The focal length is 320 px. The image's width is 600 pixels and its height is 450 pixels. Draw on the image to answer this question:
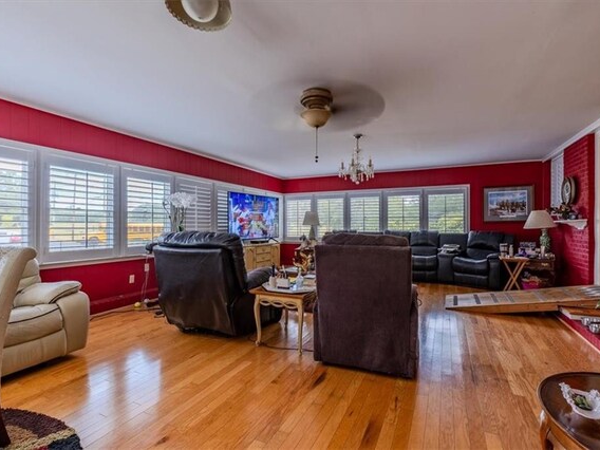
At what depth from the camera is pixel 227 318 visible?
3.10 meters

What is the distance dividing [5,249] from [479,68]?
3.52 m

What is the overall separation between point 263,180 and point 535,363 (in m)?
6.33

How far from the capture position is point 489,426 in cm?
180

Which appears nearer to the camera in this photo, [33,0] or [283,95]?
[33,0]

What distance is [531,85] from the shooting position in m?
2.85

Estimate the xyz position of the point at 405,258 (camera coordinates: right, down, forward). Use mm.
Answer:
(757, 239, 2252)

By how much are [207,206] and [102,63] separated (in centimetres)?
347

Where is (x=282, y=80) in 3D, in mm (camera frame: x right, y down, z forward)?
(-153, -1303, 2874)

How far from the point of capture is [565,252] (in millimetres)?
5256

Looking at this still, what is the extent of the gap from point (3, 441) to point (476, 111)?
4683 mm

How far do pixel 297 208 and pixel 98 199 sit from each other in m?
4.98

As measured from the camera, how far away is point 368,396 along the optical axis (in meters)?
2.15

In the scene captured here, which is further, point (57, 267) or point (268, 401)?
point (57, 267)

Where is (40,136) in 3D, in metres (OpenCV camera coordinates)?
(-2.93, -1.00, 3.70)

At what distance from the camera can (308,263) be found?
4522 mm

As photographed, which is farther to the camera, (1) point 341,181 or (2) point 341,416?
(1) point 341,181

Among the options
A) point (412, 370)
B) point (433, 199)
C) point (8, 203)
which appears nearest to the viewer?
point (412, 370)

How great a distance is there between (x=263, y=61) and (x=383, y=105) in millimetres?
1484

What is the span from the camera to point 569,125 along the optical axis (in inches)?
159

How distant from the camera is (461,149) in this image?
5.36m

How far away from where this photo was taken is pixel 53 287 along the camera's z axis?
285cm

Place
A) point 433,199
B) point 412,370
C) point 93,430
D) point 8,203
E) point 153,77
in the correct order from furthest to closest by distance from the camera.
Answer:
1. point 433,199
2. point 8,203
3. point 153,77
4. point 412,370
5. point 93,430
